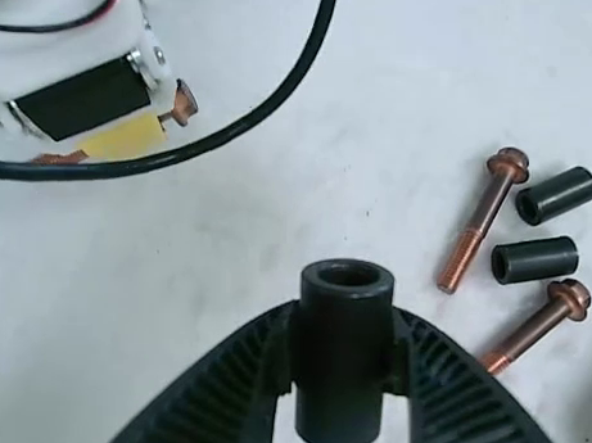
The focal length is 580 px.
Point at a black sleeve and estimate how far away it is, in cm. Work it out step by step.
Pixel: (344, 353)
Edges: (289, 355), (393, 355)
Size in pixels = 393 - 289 = 104 px
Actual size ≈ 2.2 cm
Depth = focal length · actual size / size in pixels = 580 · 2.2 / 104 = 12.3 cm
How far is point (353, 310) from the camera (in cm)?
11.5
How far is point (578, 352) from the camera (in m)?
0.257
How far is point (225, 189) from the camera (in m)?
0.254
